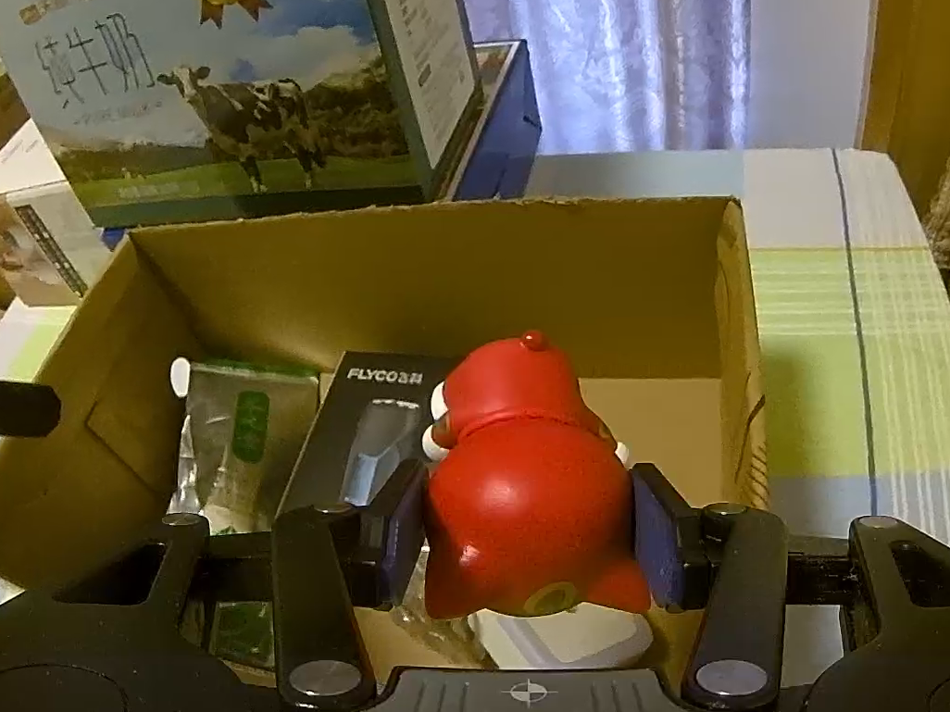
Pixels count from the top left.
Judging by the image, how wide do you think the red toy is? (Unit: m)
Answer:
~0.037 metres
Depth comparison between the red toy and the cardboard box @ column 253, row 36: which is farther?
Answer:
the cardboard box
